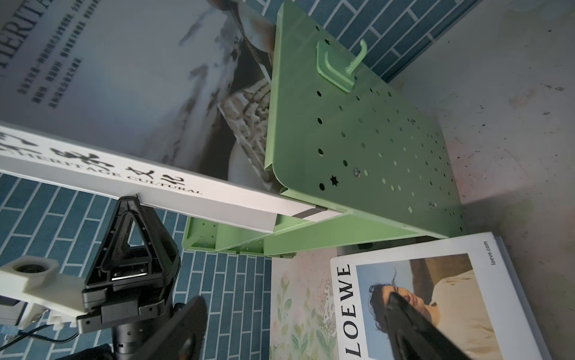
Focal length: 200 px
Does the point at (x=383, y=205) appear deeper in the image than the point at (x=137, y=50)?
yes
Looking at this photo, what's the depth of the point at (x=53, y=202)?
23.4 inches, roughly.
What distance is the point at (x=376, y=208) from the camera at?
Its depth is about 7.7 inches.
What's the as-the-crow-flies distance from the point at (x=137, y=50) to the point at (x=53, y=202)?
About 30.5 inches apart.
